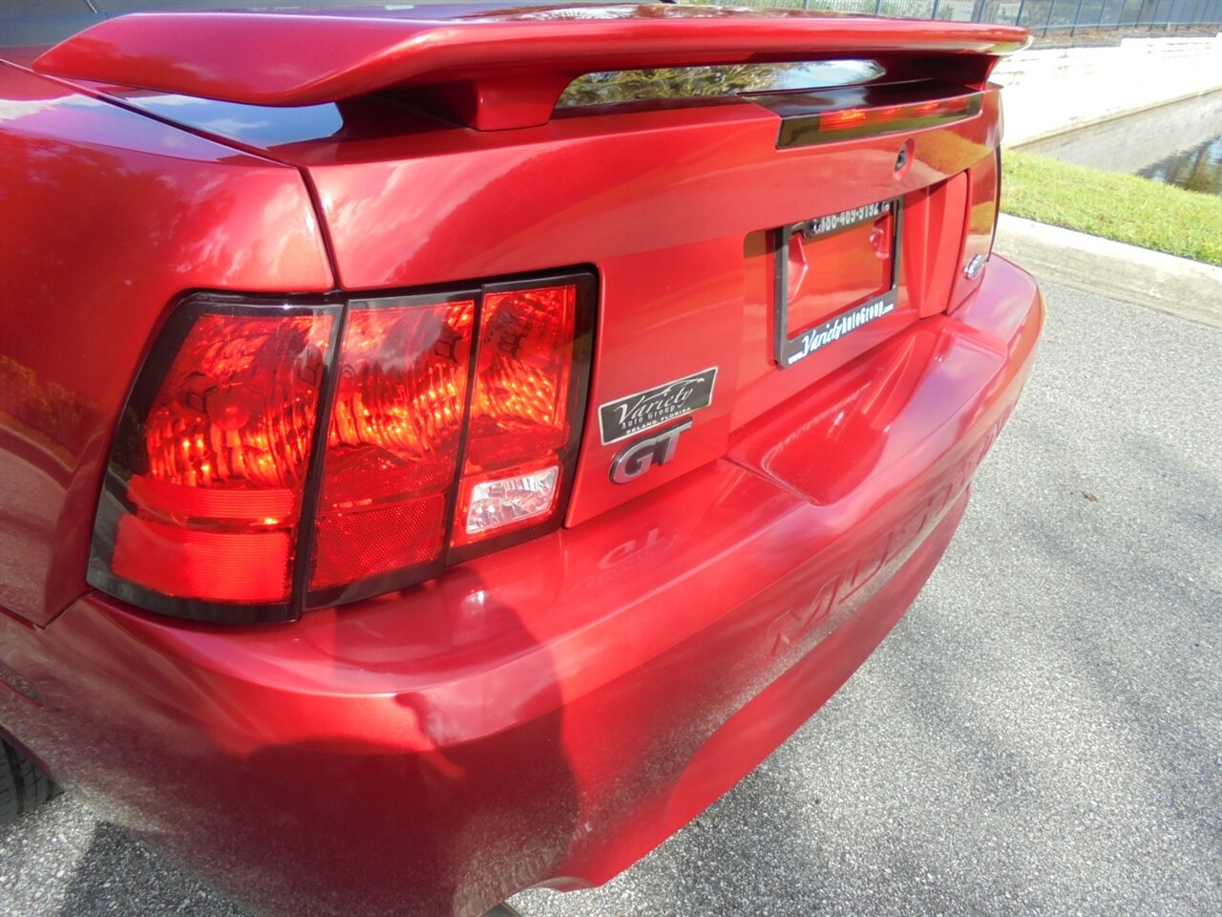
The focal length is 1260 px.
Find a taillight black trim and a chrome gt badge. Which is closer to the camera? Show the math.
Taillight black trim: pixel (317, 458), depth ≈ 86.0 cm
Chrome gt badge: pixel (646, 454), depth ≈ 102.2 cm
Depths: 86.0 < 102.2
Closer: taillight black trim
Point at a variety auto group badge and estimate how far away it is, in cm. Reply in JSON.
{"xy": [655, 406], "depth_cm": 100.9}
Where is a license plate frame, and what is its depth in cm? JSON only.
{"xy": [846, 313], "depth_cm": 127.2}
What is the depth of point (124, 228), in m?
0.839
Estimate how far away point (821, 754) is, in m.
1.497
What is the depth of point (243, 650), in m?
0.862
